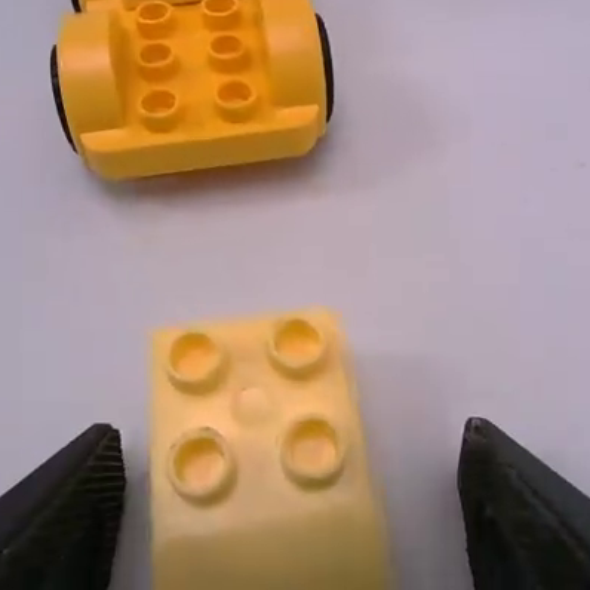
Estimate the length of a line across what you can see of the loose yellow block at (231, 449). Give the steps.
Actual size ~ 3.1 cm
Edges: (150, 449), (365, 449)
Apparent size = 365 - 150 = 215 px
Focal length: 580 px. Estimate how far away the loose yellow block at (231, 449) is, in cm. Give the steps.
Depth = focal length * actual size / apparent size = 580 * 3.1 / 215 = 8.4 cm
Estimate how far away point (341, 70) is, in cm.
16.3
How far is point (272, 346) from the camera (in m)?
0.09
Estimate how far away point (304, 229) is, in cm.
13.2
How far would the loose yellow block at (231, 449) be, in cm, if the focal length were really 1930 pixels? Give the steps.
Depth = focal length * actual size / apparent size = 1930 * 3.1 / 215 = 27.8 cm
